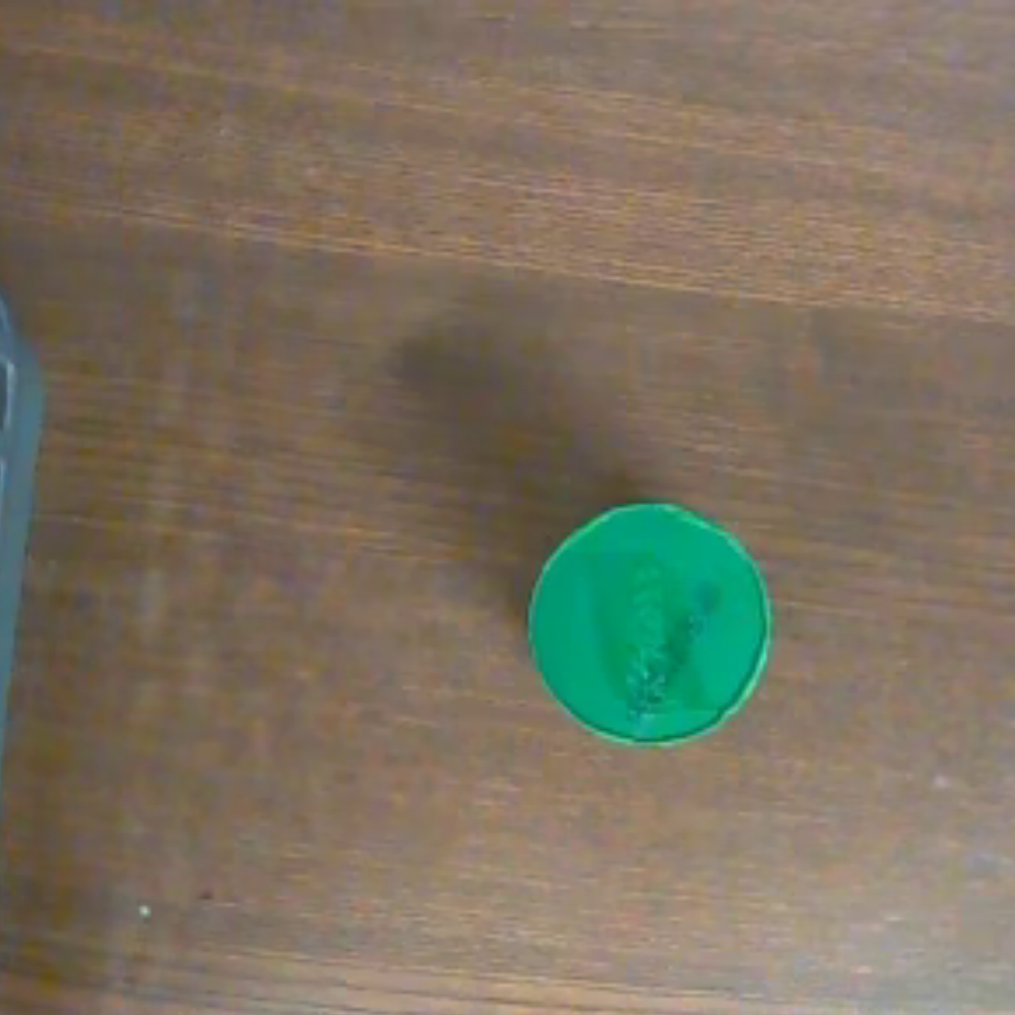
A grasp on the green-lidded jar requires a jaw opening of about 6.6 cm.
The distance between the lens and the green-lidded jar is 31.1 cm.
